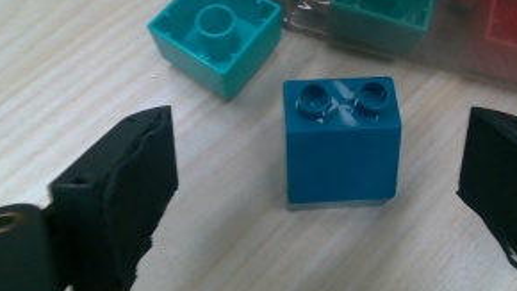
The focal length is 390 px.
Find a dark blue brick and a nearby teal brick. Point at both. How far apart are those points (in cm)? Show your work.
Dark blue brick: at (341, 141), depth: about 10.4 cm
Nearby teal brick: at (216, 31), depth: about 13.6 cm
Difference in the image plane: about 5.3 cm
Depth difference = 13.6 - 10.4 = 3.2 cm
Distance = sqrt(difference in the image plane^2 + depth difference^2) = sqrt(5.3^2 + 3.2^2) = 6.2 cm
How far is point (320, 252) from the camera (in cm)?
11.9
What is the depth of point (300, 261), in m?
0.118
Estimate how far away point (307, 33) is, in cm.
14.8
